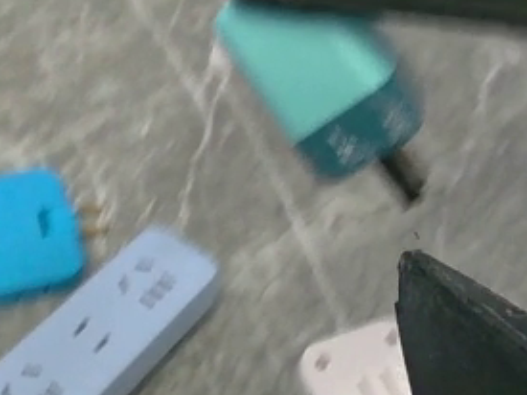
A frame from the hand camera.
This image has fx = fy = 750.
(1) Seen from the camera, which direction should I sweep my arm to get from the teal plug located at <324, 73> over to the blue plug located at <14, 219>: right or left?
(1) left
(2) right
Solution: 1
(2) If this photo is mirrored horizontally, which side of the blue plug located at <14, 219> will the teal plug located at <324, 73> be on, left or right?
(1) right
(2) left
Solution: 2
